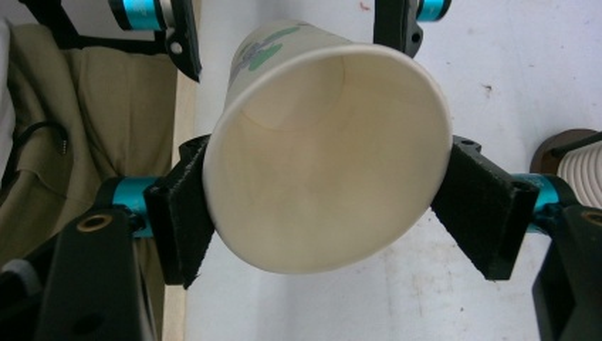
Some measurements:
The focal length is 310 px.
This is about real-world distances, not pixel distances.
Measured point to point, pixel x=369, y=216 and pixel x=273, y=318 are 141 millimetres apart.
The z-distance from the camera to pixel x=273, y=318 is 209 millimetres.
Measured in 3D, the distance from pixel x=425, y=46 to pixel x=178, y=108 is 225 millimetres.
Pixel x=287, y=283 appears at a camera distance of 216 millimetres.
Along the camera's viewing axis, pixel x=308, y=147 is 139 millimetres out.
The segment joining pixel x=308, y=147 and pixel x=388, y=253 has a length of 132 millimetres.
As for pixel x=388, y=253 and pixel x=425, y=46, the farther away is pixel x=425, y=46.
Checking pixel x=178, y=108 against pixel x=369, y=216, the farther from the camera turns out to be pixel x=178, y=108.
